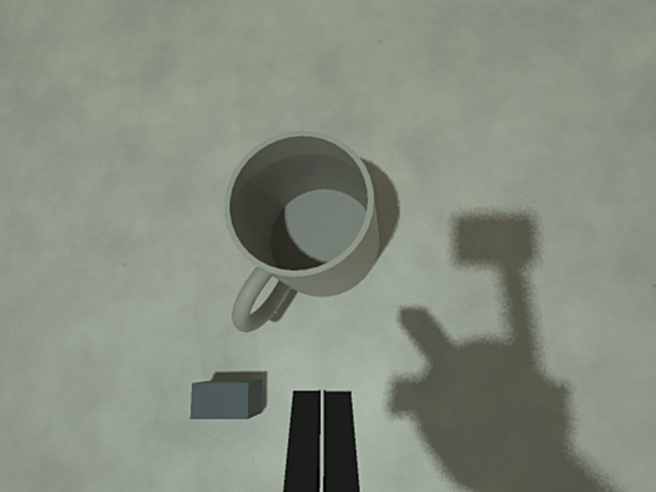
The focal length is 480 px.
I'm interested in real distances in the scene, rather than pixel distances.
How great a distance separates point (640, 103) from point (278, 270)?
274 millimetres

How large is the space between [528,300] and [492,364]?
0.047 metres

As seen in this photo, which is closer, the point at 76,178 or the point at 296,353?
the point at 296,353

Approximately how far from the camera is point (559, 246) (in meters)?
0.315

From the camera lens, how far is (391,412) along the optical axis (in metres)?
0.307

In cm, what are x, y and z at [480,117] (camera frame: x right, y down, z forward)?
(10.8, -9.1, 34.1)

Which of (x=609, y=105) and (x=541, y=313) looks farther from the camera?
(x=609, y=105)

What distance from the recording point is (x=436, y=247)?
0.325 meters

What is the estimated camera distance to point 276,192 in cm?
31.4

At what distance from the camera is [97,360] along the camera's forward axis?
341 millimetres

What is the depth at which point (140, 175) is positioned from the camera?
0.368 m

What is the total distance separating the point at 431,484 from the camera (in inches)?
11.60

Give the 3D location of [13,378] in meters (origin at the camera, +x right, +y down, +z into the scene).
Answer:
(-0.225, 0.095, 0.346)

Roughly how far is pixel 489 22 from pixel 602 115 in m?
0.105

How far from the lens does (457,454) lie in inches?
11.66

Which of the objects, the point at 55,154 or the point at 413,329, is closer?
the point at 413,329

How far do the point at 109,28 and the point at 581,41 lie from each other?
0.369 m
